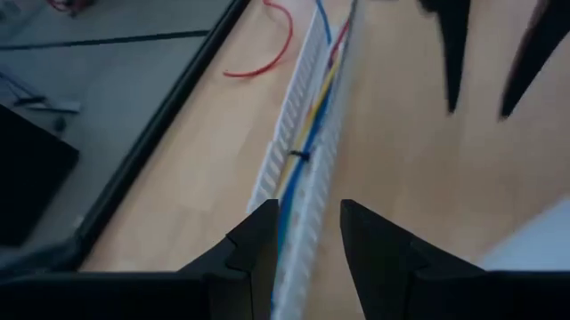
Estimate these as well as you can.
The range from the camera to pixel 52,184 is 1617 mm.
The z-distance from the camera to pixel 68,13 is 3265 mm.
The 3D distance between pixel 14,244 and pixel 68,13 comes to 2971 mm.
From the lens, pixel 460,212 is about 225 mm away.
